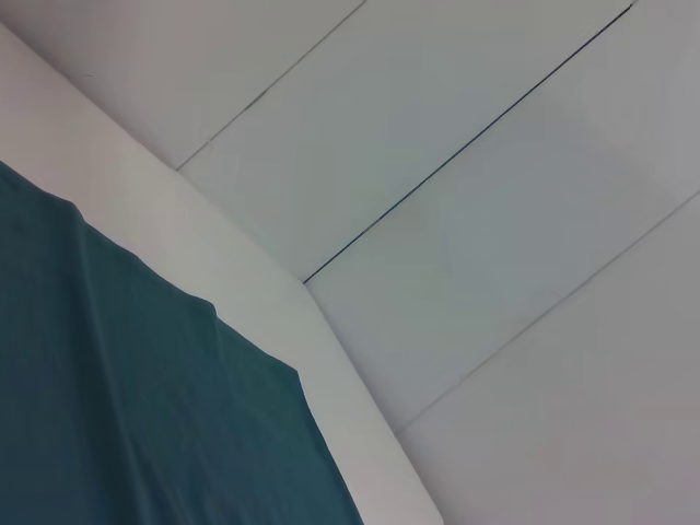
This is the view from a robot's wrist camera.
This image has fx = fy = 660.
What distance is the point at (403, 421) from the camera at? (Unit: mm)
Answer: Around 1133 millimetres
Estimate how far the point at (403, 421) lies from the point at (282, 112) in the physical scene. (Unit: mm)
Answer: Around 559 millimetres
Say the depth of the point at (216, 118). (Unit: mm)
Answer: Around 1067 millimetres
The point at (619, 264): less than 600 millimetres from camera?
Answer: No
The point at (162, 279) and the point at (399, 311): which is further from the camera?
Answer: The point at (399, 311)
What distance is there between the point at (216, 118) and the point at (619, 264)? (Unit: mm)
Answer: Around 682 millimetres
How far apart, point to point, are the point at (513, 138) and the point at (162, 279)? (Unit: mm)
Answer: Around 817 millimetres
